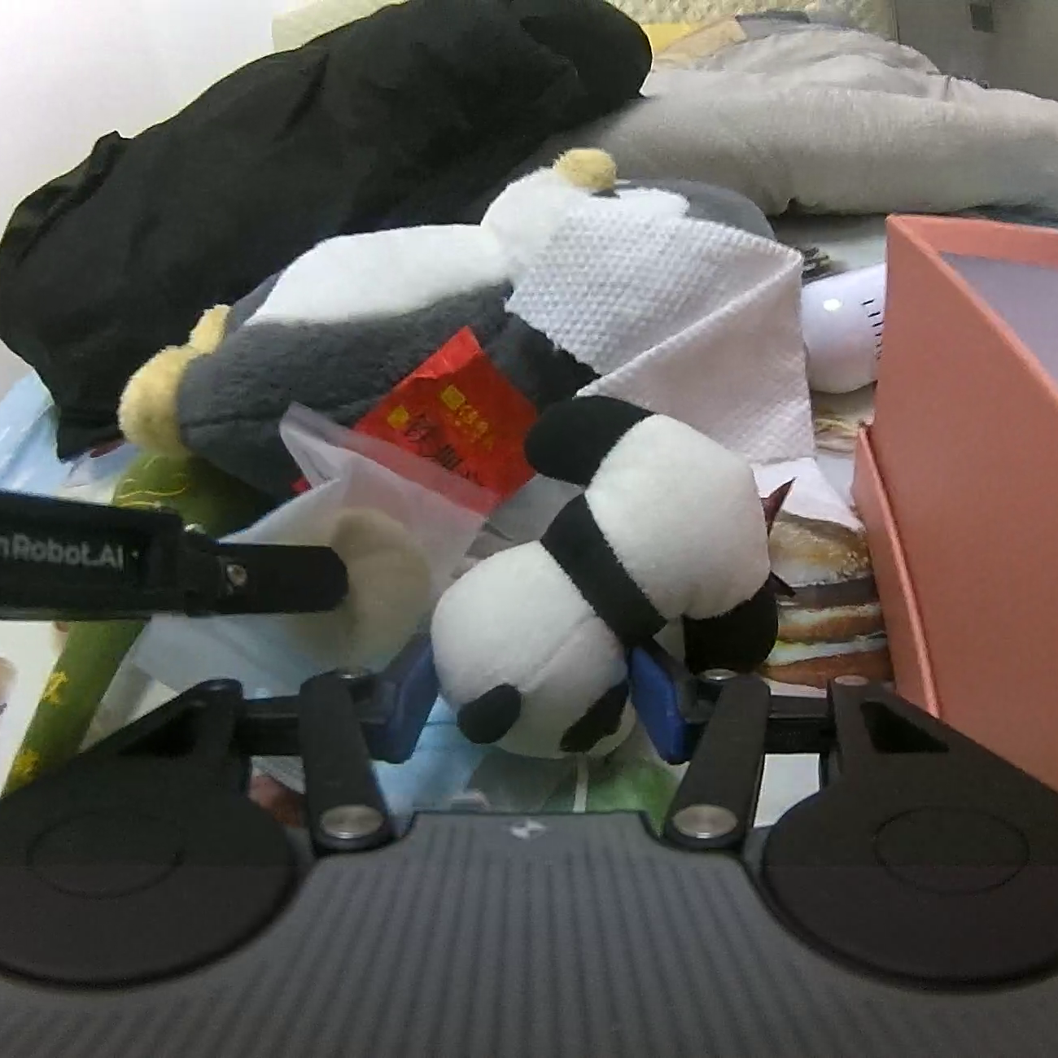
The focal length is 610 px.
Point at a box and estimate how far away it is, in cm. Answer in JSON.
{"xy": [1015, 461], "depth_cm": 9.5}
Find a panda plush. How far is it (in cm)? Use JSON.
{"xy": [662, 538], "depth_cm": 15.0}
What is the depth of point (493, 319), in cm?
24.1
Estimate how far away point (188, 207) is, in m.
0.376
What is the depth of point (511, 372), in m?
0.240
